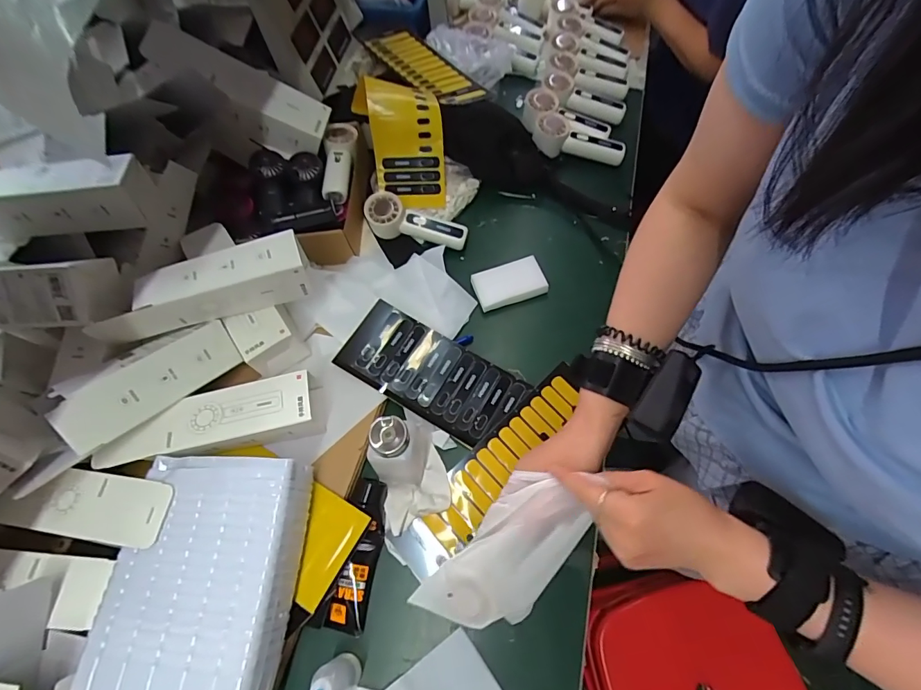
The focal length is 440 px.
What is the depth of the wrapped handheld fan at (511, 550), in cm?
39.9
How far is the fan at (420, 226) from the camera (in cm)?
68.8
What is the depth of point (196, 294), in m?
0.504
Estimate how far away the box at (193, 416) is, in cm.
52.4
